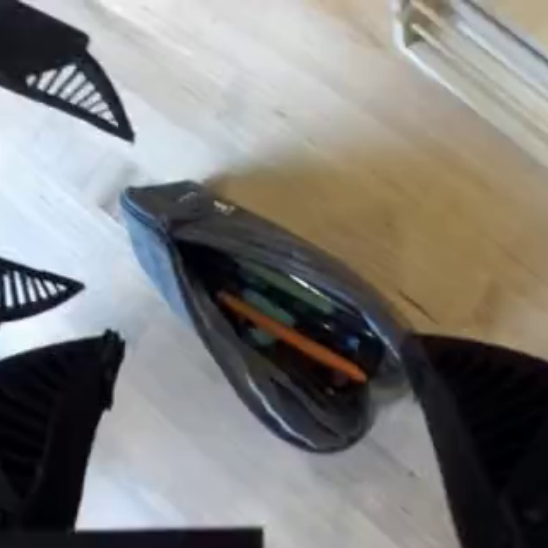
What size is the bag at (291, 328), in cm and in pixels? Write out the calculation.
True span ~ 21.9 cm
Edge pixels: (150, 187), (374, 411)
Span in the image = sqrt((374 - 150)**2 + (411 - 187)**2) = 317 px
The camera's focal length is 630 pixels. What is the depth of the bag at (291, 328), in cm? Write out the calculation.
Depth = focal length * true span / span in the image = 630 * 21.9 / 317 = 43.5 cm
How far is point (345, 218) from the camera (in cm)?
46.6
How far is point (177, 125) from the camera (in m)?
0.516
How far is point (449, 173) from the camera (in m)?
0.449
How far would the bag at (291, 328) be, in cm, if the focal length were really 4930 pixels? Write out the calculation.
Depth = focal length * true span / span in the image = 4930 * 21.9 / 317 = 340.6 cm
